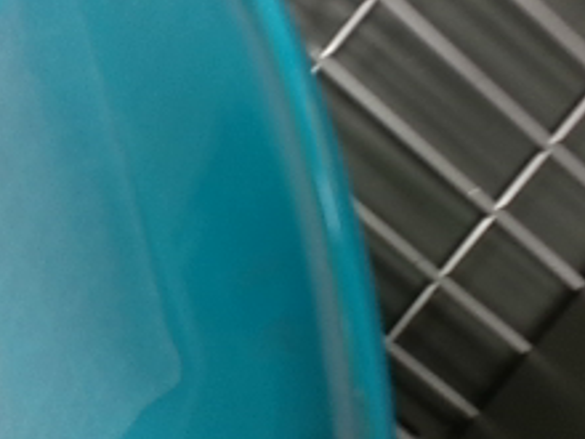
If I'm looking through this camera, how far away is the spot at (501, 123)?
Approximately 30 cm.

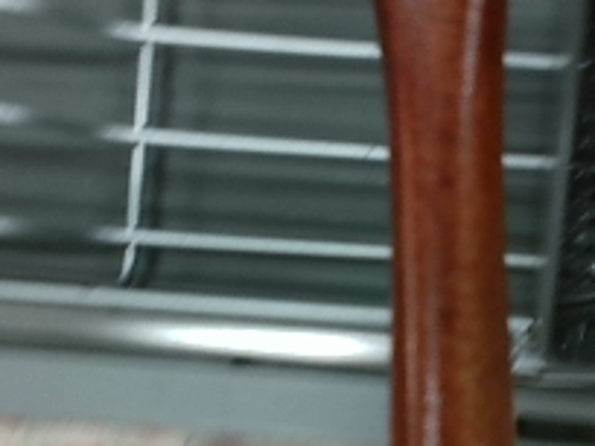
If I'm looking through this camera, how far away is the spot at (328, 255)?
Approximately 29 cm.

